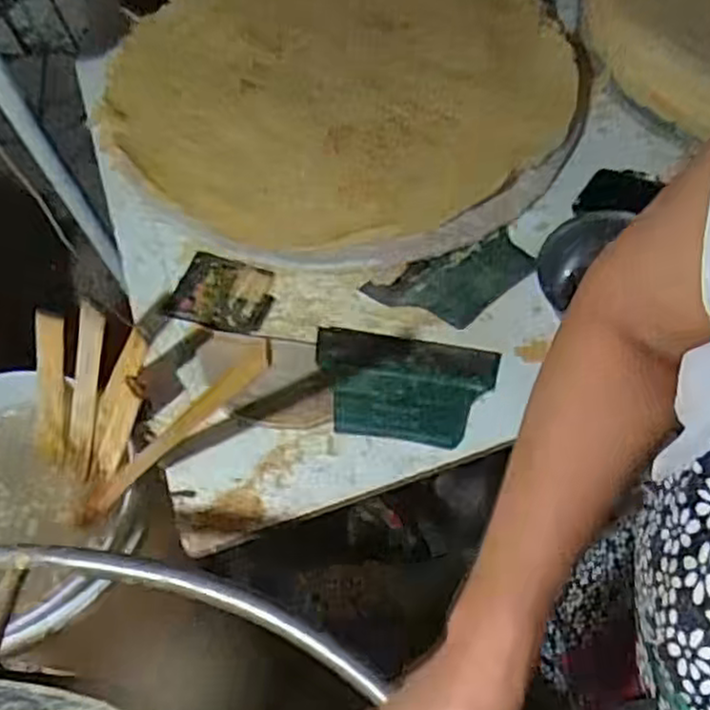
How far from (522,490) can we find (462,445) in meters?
0.322

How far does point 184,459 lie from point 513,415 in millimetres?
334

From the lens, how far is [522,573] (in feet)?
1.283

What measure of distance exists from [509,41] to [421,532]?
0.799 meters

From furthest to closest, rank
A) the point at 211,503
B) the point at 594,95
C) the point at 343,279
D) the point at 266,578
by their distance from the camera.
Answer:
1. the point at 266,578
2. the point at 594,95
3. the point at 343,279
4. the point at 211,503

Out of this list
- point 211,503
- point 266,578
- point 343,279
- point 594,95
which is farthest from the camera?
point 266,578

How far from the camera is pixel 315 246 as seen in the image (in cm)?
88.1

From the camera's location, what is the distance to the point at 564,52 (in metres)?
1.039

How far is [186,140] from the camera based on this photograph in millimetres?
947

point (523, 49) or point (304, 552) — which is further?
point (304, 552)

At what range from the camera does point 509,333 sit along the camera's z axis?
78.7cm

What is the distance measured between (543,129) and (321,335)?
0.459m

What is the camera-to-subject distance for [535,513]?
0.395 meters

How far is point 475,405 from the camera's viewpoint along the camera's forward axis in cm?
74.3

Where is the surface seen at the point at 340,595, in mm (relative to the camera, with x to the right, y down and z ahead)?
(-21, 368, 1118)

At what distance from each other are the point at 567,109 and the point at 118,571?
33.18 inches

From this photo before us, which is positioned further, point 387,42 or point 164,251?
point 387,42

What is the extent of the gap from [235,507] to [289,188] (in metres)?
0.398

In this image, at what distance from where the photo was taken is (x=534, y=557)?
392 mm

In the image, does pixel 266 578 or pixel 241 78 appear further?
pixel 266 578

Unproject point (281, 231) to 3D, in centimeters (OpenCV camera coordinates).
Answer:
(-8.8, -15.0, 89.4)

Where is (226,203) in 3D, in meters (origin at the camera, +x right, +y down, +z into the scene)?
(-0.153, -0.182, 0.892)

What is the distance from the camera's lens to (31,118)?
3.721 feet
